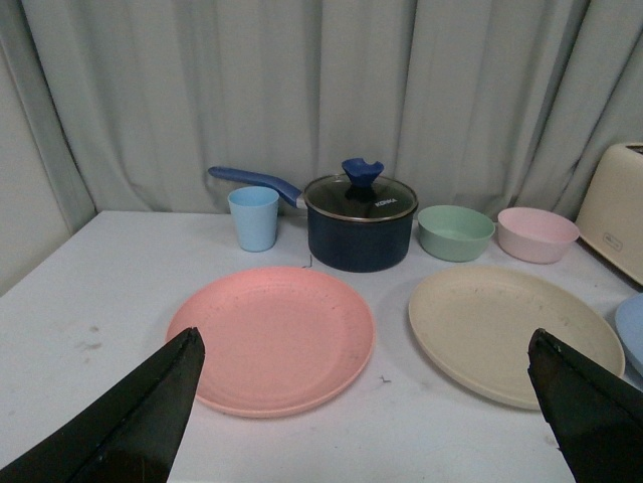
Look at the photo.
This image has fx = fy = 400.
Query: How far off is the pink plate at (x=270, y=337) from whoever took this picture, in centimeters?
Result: about 45.9 centimeters
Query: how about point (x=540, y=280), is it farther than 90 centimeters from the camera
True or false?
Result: false
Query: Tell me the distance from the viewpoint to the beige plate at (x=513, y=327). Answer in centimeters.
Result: about 47.5 centimeters
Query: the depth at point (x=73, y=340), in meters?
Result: about 0.459 meters
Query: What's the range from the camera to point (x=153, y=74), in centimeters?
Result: about 57.4 centimeters
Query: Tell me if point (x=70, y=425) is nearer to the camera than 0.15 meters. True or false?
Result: true
